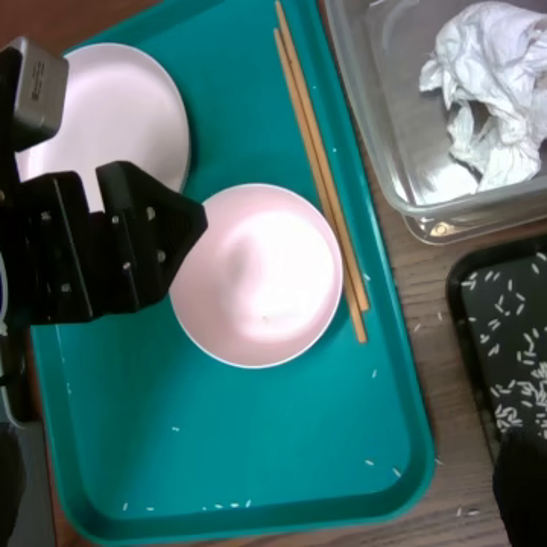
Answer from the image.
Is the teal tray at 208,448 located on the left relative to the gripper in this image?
Yes.

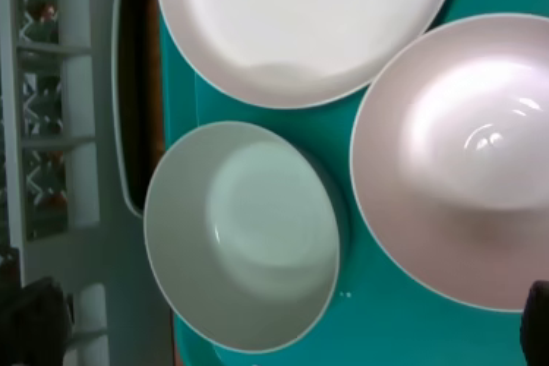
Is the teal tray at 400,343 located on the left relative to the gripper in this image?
No.

